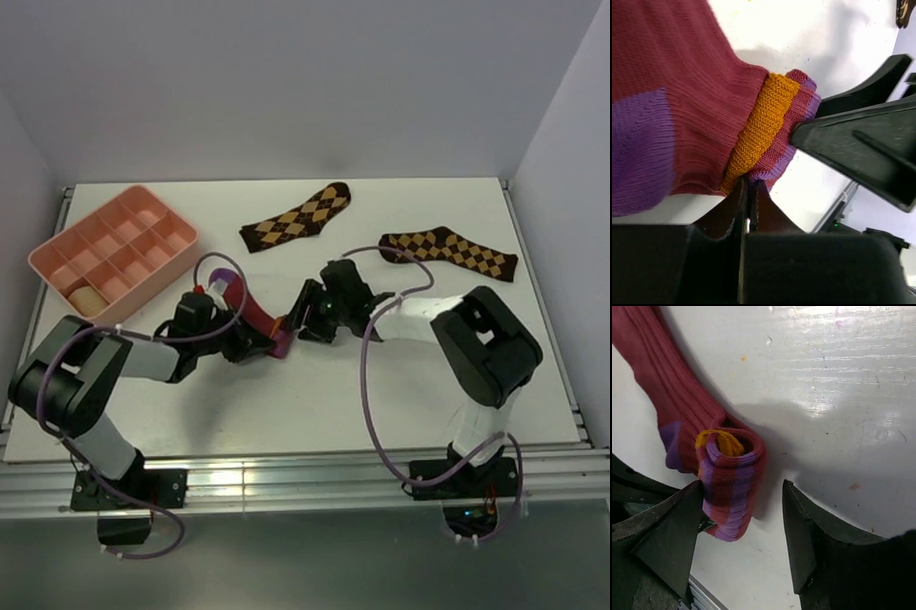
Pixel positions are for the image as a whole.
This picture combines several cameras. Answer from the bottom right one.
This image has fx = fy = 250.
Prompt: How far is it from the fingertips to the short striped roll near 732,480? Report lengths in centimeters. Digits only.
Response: 1.0

